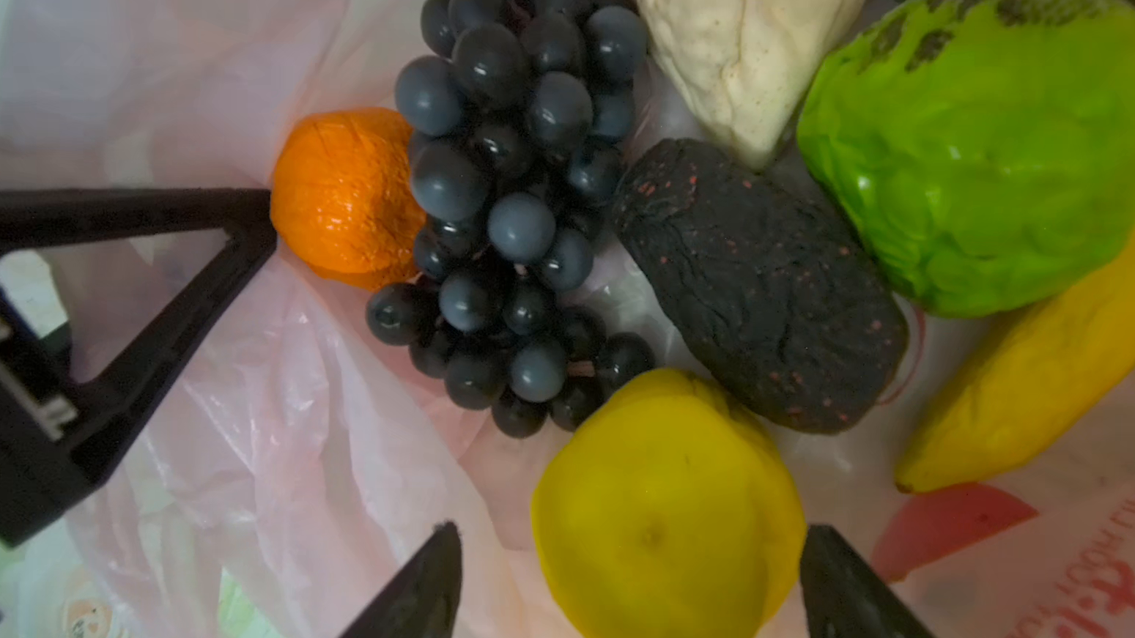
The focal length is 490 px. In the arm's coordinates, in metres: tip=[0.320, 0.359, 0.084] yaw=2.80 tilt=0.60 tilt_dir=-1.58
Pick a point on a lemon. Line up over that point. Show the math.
Lemon: at (668, 508)
Where the gripper would land: (629, 549)
Offset right in the image ≈ 0.007 m
Offset up in the image ≈ 0.007 m
Image right, in the arm's axes = (cos(yaw), sin(yaw)) = (cos(2.80), sin(2.80)) = (-0.942, 0.335)
Image up, in the arm's axes = (-sin(yaw), cos(yaw)) = (-0.335, -0.942)
Move = offset right * image right + offset up * image up = 0.007 * (-0.942, 0.335) + 0.007 * (-0.335, -0.942) = (-0.009, -0.004) m
New position = tip + move = (0.320, 0.359) + (-0.009, -0.004) = (0.311, 0.355) m
Distance to move = sqrt((-0.009)^2 + (-0.004)^2) = 0.010 m
Already lined up (within 0.02 m)? 0.010 < 0.02, so yes
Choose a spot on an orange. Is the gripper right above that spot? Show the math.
Orange: at (346, 215)
Where the gripper would land: (629, 549)
Offset right in the image ≈ -0.089 m
Offset up in the image ≈ 0.070 m
Image right, in the arm's axes = (cos(yaw), sin(yaw)) = (cos(2.80), sin(2.80)) = (-0.942, 0.335)
Image up, in the arm's axes = (-sin(yaw), cos(yaw)) = (-0.335, -0.942)
Move = offset right * image right + offset up * image up = -0.089 * (-0.942, 0.335) + 0.070 * (-0.335, -0.942) = (0.060, -0.096) m
New position = tip + move = (0.320, 0.359) + (0.060, -0.096) = (0.380, 0.263) m
Distance to move = sqrt(0.060^2 + (-0.096)^2) = 0.113 m
Lined up (within 0.02 m)? 0.113 >= 0.02, so no
